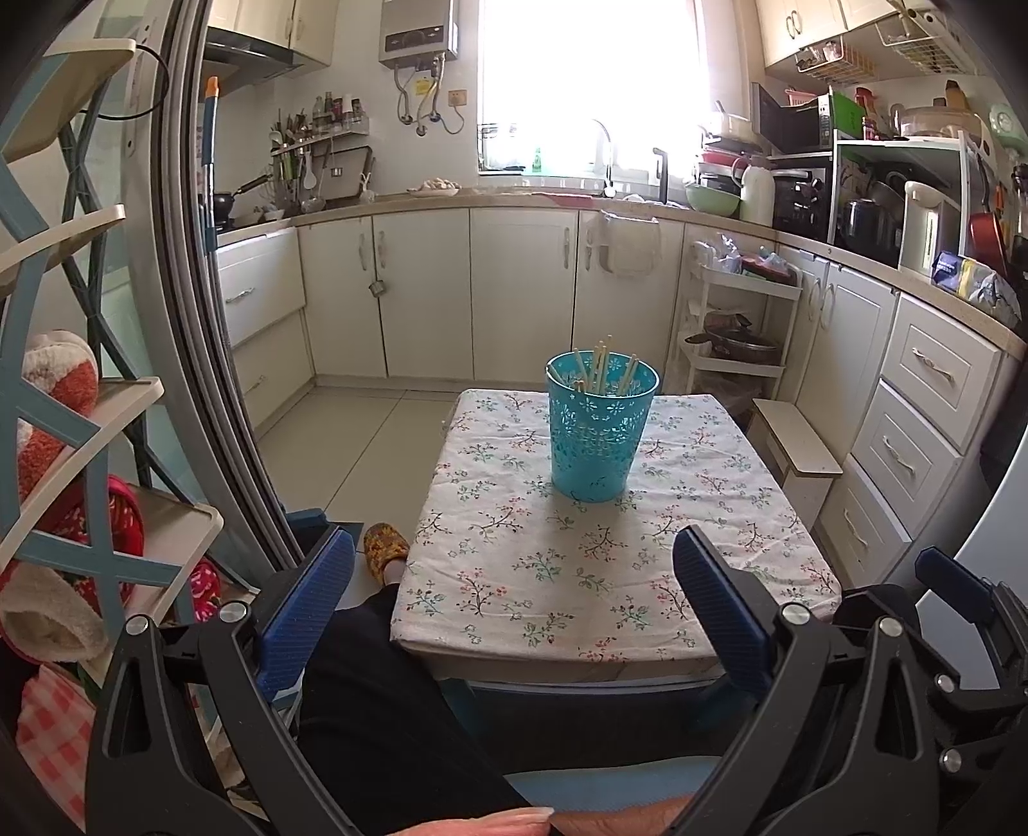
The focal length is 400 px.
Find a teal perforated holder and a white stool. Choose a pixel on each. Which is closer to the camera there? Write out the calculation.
Teal perforated holder: pixel (601, 435), depth ≈ 42.9 cm
White stool: pixel (797, 451), depth ≈ 84.4 cm
Compare the depths: 42.9 < 84.4
Answer: teal perforated holder
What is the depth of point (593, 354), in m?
0.503
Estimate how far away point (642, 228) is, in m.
1.063
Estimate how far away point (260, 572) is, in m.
0.493
